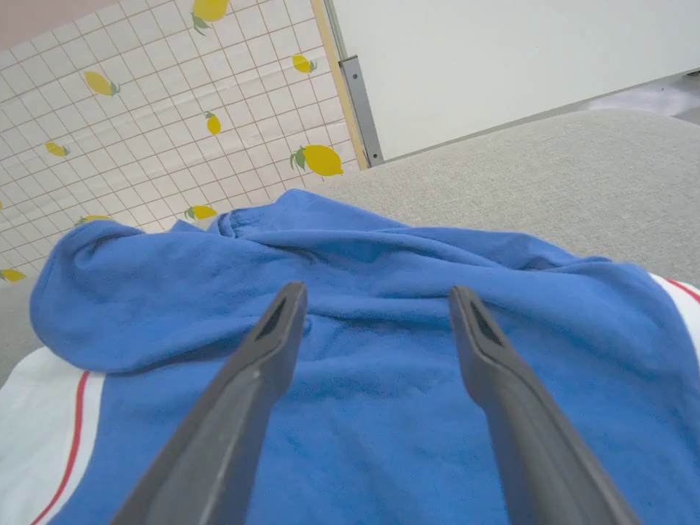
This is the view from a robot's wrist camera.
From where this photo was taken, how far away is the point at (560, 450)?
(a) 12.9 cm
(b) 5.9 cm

b

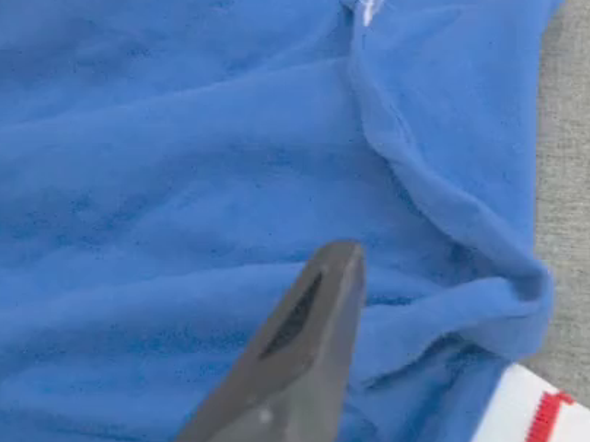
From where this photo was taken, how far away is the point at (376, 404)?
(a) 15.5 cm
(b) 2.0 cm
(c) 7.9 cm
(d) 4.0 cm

a

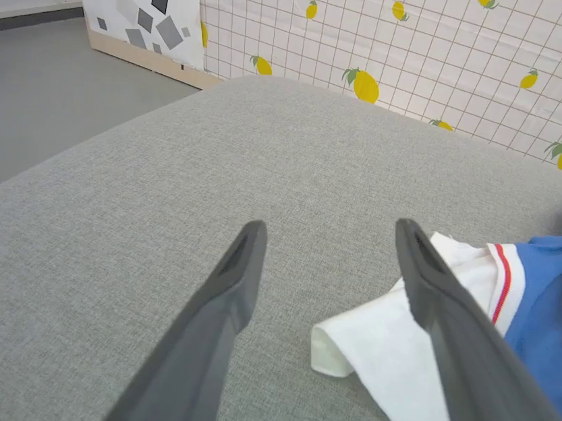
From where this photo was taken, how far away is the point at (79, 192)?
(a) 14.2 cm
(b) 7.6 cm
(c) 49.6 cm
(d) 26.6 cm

d

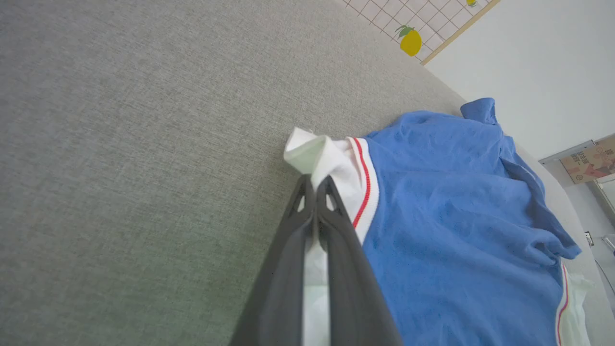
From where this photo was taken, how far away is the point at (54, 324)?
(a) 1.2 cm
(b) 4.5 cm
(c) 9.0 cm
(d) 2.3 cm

c

